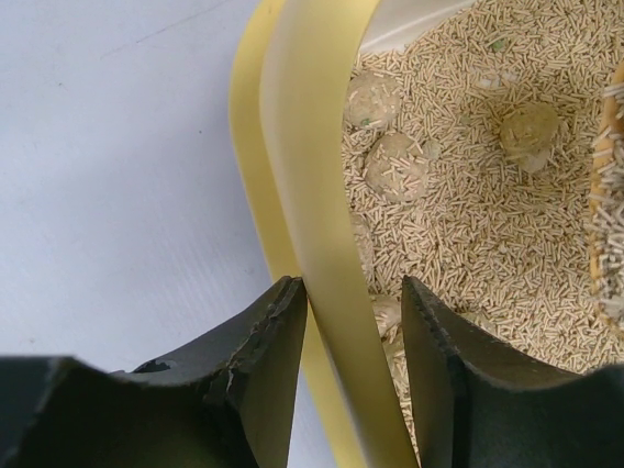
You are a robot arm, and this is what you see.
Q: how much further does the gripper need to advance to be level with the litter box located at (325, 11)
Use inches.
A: Looks like 1.0 in.
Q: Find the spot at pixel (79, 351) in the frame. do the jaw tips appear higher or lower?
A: In the frame, the jaw tips appear higher than the spot at pixel (79, 351).
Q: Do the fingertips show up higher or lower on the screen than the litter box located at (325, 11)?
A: In the picture, the fingertips appear lower than the litter box located at (325, 11).
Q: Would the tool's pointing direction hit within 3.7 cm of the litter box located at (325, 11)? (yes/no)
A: no
